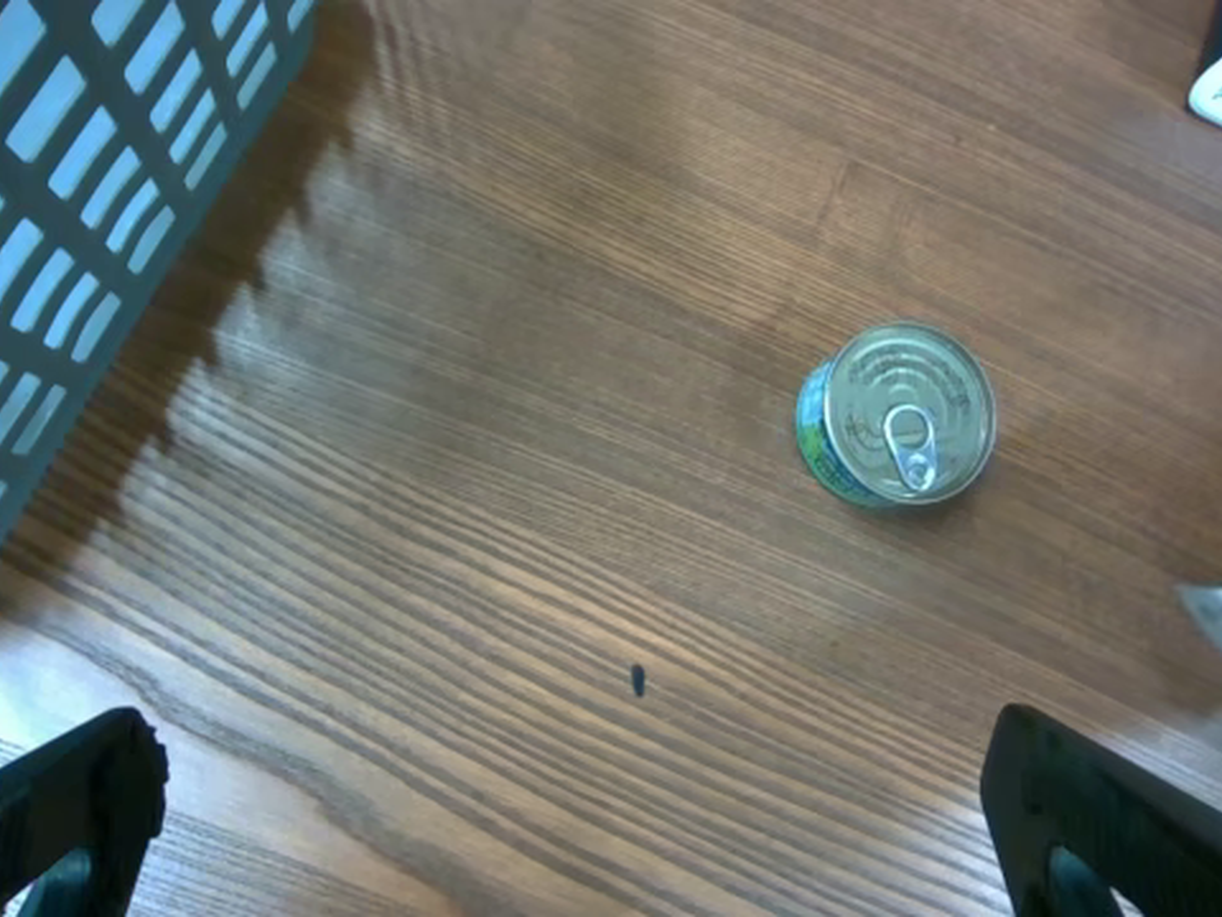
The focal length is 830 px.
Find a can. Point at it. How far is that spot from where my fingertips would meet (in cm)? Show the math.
Where the fingertips would meet: pixel (565, 753), depth ≈ 9.5 cm
Can: pixel (897, 406), depth ≈ 33.7 cm
Forward = object depth − fingertip depth = 33.7 − 9.5 = 24.2 cm
Right of the fingertips ≈ 13.3 cm
Down from the fingertips ≈ -5.6 cm
Total distance = √(forward² + right² + down²) = √(24.2² + 13.3² + (-5.6)²) = 28.2 cm
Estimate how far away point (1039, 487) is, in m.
0.37
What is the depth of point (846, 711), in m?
0.35
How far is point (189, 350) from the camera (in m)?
0.34
